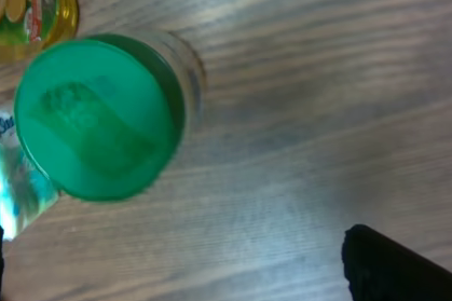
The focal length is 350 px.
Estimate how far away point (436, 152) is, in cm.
18.8
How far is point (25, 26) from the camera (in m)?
0.164
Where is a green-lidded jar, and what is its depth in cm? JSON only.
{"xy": [109, 98], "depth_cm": 12.9}
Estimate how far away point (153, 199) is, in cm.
23.2
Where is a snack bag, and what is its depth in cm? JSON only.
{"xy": [10, 193], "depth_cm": 19.9}
